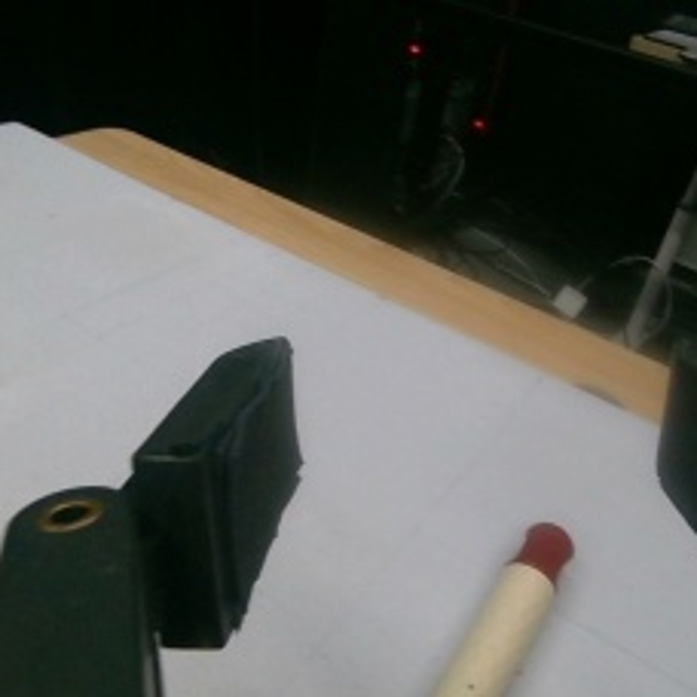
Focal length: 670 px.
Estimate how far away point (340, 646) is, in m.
0.25
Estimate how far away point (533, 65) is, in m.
1.78
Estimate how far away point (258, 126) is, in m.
1.48
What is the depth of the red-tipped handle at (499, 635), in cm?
24.3
